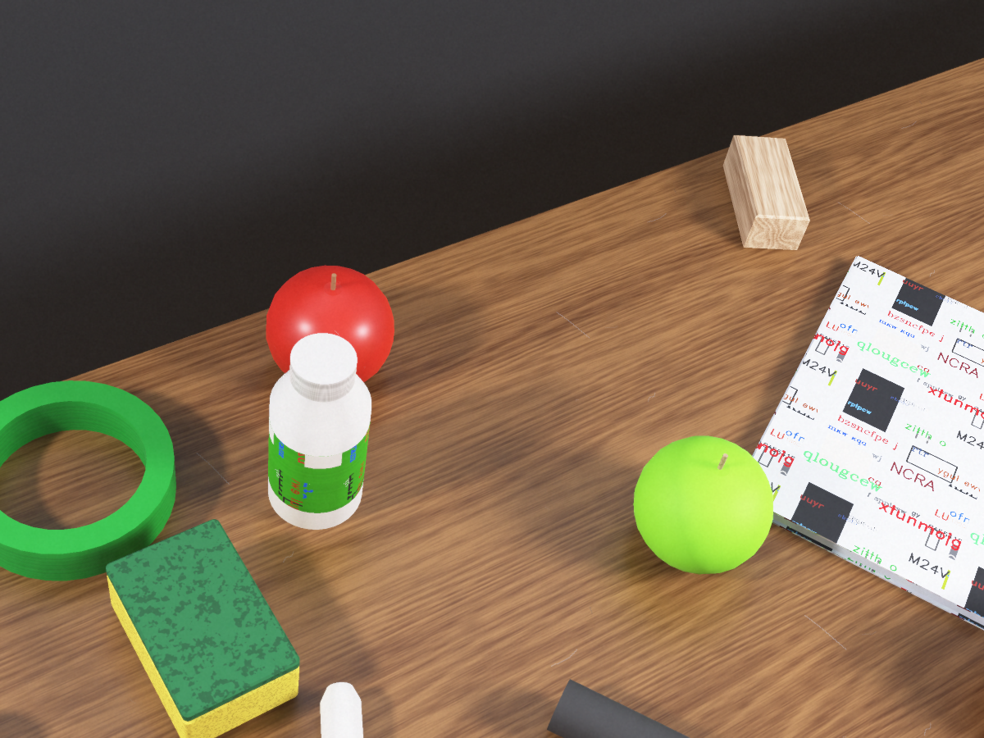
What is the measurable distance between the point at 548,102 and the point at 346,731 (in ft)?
2.484

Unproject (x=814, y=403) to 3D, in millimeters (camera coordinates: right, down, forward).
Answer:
(182, 20, 764)

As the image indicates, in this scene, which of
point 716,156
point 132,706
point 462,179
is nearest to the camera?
point 132,706

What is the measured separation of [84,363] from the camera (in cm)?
113.5

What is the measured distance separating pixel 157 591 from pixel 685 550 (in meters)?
0.248

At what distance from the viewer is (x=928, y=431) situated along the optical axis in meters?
0.762

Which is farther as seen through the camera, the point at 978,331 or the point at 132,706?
the point at 978,331

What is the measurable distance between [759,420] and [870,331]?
10.0cm

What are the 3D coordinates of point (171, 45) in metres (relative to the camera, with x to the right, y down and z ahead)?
(-0.224, -0.226, 0.946)

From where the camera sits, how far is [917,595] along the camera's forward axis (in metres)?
0.700

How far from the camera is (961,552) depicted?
0.712 m

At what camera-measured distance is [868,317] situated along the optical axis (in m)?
0.814

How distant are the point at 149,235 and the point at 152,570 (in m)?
0.512

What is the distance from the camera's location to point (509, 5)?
43.50 inches

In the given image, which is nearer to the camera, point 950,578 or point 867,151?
point 950,578

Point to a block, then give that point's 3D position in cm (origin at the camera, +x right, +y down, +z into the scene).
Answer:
(765, 193), at (17.0, -10.9, 84.3)

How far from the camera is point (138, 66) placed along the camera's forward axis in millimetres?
943

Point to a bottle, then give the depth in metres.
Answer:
[318,435], 0.619 metres

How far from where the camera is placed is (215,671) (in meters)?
0.584
